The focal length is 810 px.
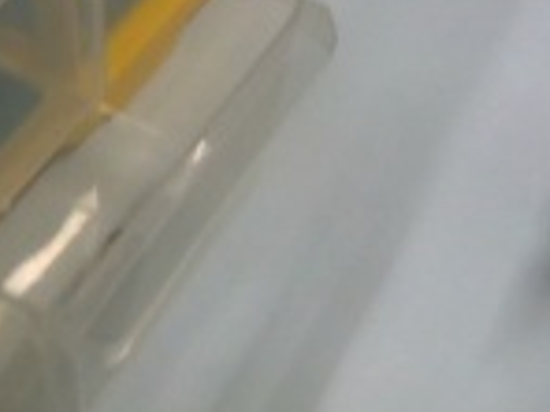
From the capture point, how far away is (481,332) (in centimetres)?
28.9

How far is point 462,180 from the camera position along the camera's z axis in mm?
330

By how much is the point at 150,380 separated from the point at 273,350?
0.04 m

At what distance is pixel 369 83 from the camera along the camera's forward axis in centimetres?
35.6

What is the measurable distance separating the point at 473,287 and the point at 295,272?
66mm

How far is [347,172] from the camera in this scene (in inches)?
12.73

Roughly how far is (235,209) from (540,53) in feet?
0.56

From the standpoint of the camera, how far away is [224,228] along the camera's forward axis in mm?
297

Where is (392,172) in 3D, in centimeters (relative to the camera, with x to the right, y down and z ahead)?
(4.6, -1.3, 32.7)

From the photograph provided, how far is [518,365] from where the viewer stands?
0.28 metres

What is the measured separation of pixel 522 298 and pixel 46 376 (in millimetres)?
184

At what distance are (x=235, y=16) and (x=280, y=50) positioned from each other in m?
0.04

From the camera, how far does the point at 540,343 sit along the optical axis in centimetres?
29.1

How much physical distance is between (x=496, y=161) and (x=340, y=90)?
0.232ft

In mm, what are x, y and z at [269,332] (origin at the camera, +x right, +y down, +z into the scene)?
(-2, 44, 275)

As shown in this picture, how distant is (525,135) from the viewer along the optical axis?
35.1 cm

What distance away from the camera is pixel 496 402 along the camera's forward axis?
10.77 inches

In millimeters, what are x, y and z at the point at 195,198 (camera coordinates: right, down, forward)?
(-18, -1, 181)
